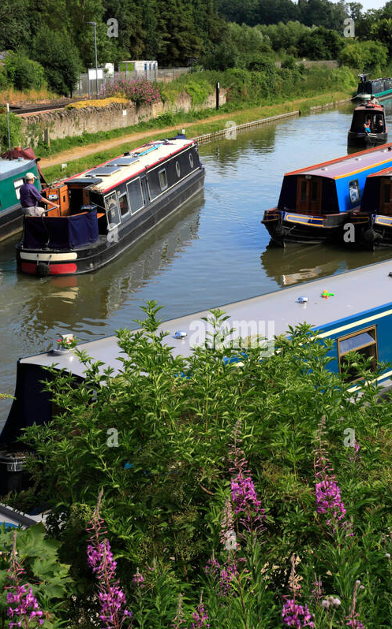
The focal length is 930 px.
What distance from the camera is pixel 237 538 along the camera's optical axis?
451cm

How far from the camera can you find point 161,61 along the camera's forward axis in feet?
261

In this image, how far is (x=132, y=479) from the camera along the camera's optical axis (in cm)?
466

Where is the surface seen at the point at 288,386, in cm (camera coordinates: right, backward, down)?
(53, -528, 41)

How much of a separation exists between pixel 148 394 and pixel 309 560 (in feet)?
3.85

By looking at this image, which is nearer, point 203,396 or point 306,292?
point 203,396

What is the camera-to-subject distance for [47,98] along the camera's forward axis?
153 ft

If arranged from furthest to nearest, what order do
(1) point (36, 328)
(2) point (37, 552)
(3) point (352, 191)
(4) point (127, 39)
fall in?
(4) point (127, 39) > (3) point (352, 191) > (1) point (36, 328) > (2) point (37, 552)

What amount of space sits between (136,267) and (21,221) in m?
4.47

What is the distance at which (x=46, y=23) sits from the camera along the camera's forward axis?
55245mm

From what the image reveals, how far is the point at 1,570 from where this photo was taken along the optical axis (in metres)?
3.77

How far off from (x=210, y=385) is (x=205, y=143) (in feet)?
131

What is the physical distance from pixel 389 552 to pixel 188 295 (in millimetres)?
15648

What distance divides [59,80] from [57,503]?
4559cm

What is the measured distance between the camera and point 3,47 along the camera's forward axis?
181ft

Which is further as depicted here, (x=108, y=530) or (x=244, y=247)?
(x=244, y=247)

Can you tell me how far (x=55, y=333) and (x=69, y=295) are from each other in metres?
2.52

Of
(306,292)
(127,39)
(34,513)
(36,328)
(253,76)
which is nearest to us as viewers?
(34,513)

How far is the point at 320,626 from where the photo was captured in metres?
3.70

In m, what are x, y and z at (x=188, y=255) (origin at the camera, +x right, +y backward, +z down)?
(-0.19, -23.57, -1.47)

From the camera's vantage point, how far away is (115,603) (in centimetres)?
353

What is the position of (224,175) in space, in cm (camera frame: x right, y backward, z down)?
(106, -3506, -516)

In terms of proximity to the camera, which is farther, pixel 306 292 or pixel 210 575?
pixel 306 292
